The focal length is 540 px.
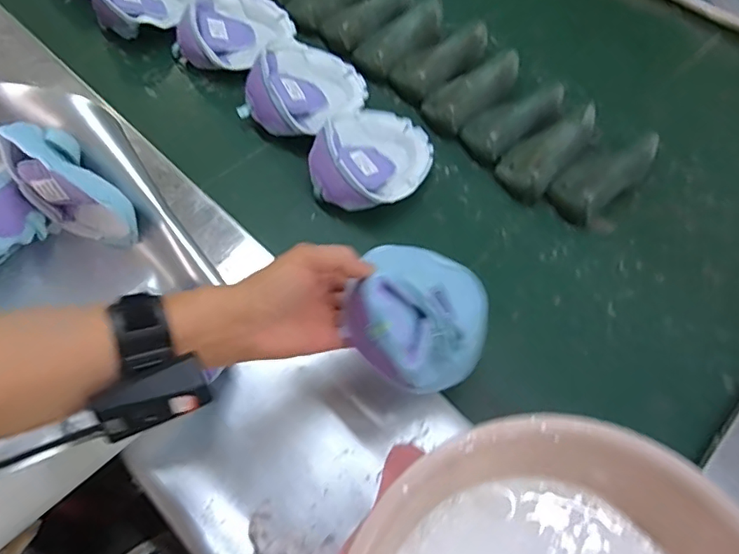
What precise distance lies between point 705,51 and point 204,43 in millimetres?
766

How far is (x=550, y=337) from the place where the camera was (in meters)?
0.601

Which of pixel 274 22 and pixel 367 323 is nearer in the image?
pixel 367 323

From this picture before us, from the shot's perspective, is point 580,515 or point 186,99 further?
point 186,99

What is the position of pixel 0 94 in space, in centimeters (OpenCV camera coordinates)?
(-39.9, -19.8, 58.7)

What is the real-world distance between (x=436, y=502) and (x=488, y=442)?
0.233 ft

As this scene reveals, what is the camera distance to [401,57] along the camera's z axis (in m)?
0.777

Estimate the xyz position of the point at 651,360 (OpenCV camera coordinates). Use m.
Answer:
(0.302, 0.090, 0.582)

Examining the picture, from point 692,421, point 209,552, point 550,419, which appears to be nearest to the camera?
point 550,419

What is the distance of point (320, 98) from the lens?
29.16 inches

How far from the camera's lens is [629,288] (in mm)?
639

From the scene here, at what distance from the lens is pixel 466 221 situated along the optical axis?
2.215 feet

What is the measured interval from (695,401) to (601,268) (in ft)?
0.585

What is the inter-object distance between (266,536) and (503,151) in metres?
0.526

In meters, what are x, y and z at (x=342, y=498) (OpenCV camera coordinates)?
(-0.024, 0.195, 0.479)

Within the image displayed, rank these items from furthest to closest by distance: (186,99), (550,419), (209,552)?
1. (186,99)
2. (209,552)
3. (550,419)

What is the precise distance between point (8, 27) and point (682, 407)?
999 millimetres

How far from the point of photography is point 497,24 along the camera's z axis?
0.874m

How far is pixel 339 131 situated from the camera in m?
0.695

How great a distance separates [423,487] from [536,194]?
42.1 cm

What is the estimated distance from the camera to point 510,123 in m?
0.695

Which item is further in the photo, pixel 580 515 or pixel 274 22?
pixel 274 22

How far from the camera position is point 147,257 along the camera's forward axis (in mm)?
617
